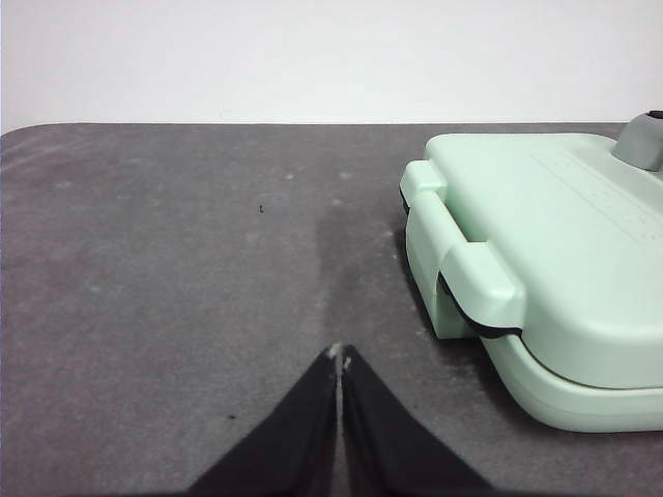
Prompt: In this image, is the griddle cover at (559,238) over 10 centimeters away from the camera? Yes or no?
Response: yes

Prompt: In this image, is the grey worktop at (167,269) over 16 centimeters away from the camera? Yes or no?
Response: yes

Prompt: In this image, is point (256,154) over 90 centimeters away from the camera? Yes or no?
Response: no

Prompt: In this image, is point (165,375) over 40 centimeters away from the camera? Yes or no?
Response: no

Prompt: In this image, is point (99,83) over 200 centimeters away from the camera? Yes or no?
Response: no

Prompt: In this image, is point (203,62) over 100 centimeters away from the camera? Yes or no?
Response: no

